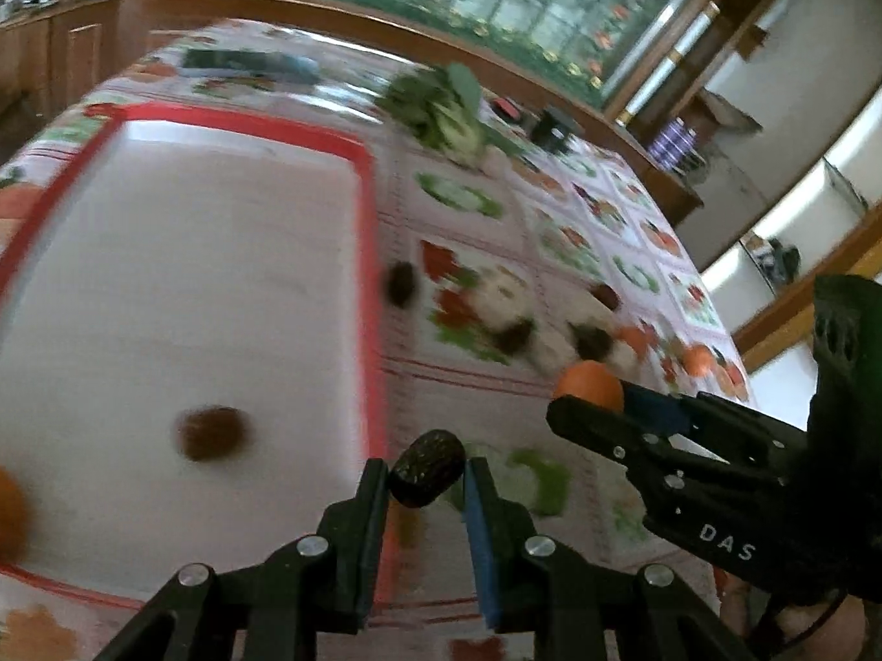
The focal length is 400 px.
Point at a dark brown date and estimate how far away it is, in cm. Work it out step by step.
Pixel: (427, 468)
Endpoints: (407, 448), (446, 491)
Apparent size = sqrt((446 - 407)**2 + (491 - 448)**2) = 58 px
Physical size ~ 1.8 cm
Depth = focal length * physical size / apparent size = 400 * 1.8 / 58 = 12.4 cm
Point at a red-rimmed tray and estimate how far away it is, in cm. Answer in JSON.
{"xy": [369, 285], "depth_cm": 18.9}
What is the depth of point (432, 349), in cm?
22.4
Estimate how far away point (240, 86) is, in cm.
29.8
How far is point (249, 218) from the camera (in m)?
0.213
